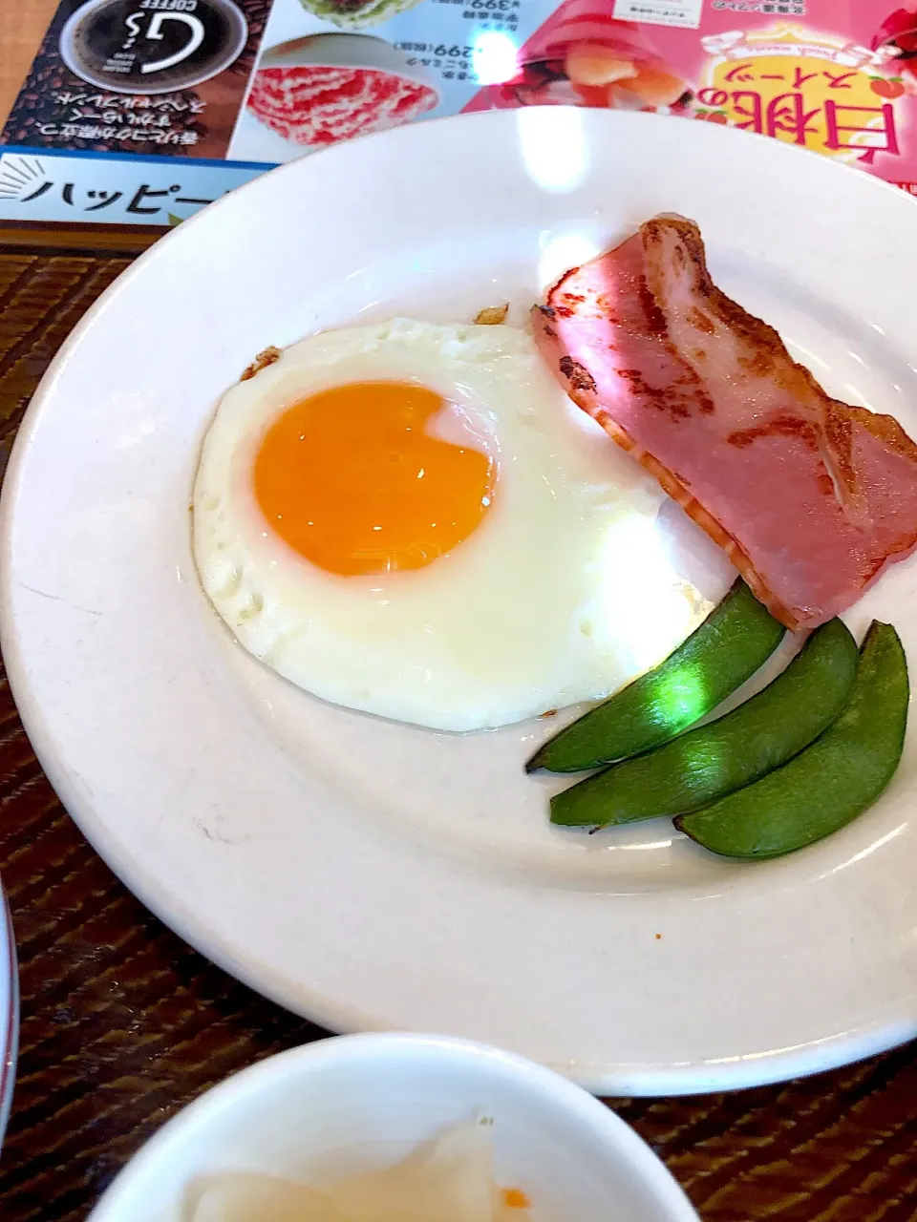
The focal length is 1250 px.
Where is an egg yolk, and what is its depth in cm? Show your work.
Position in the image: (370, 479)
Edge pixels: (254, 465), (492, 494)
Size in the image = √((492 - 254)² + (494 - 465)²) = 240 px
Actual size ≈ 4.5 cm
Distance from the camera = focal length × actual size / size in the image = 1250 × 4.5 / 240 = 23.4 cm
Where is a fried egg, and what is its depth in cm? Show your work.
Position in the image: (431, 528)
Edge pixels: (206, 440), (691, 627)
Size in the image = √((691 - 206)² + (627 - 440)²) = 520 px
Actual size ≈ 9.7 cm
Distance from the camera = focal length × actual size / size in the image = 1250 × 9.7 / 520 = 23.3 cm
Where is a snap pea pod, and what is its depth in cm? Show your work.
Position in the image: (723, 745)
Edge pixels: (554, 823), (855, 666)
Size in the image = √((855 - 554)² + (823 - 666)²) = 339 px
Actual size ≈ 5.8 cm
Distance from the camera = focal length × actual size / size in the image = 1250 × 5.8 / 339 = 21.4 cm
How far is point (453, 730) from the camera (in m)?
0.220
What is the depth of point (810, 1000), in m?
0.184
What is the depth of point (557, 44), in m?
0.317
